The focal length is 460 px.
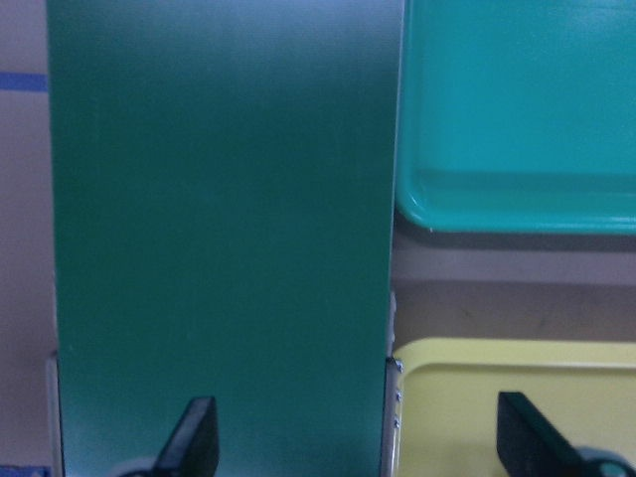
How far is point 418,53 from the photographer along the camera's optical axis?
260 mm

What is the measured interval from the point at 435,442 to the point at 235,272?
0.184m

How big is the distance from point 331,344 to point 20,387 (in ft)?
0.687

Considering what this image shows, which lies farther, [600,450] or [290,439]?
[600,450]

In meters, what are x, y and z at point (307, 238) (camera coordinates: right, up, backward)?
(-0.006, 0.000, -0.205)

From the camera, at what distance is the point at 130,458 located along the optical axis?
218 mm

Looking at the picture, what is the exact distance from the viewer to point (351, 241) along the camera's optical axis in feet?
0.673

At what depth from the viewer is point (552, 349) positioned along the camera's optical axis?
261mm

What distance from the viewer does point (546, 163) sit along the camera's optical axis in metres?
0.272

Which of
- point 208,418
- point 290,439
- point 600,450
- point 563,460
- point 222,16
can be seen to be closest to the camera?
point 563,460

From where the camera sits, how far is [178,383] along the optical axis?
0.214 meters

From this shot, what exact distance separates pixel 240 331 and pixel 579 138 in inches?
8.74

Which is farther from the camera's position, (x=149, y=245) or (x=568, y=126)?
(x=568, y=126)

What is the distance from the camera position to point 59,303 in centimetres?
20.6

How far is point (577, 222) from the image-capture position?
0.839 feet

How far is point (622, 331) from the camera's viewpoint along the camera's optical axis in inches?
11.43

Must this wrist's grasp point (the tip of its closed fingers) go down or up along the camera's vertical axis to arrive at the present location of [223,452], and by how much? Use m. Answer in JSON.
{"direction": "down", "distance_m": 0.044}

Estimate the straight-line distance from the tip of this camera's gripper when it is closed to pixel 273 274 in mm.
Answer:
71

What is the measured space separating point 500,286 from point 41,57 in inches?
11.87

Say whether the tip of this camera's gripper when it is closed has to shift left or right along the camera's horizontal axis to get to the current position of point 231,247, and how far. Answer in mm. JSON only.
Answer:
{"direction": "left", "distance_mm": 51}

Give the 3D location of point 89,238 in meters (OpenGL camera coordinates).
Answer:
(-0.101, 0.000, -0.203)

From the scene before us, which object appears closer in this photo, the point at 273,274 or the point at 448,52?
the point at 273,274

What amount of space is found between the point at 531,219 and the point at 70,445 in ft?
0.856

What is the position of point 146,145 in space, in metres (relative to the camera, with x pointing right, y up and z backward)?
(-0.075, 0.040, -0.199)

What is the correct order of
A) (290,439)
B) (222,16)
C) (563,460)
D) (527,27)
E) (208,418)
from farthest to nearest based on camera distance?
(527,27) > (290,439) > (222,16) > (208,418) > (563,460)

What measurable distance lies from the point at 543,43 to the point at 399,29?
118mm

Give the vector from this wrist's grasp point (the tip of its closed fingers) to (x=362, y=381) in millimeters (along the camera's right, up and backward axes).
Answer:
(8, -8, -54)
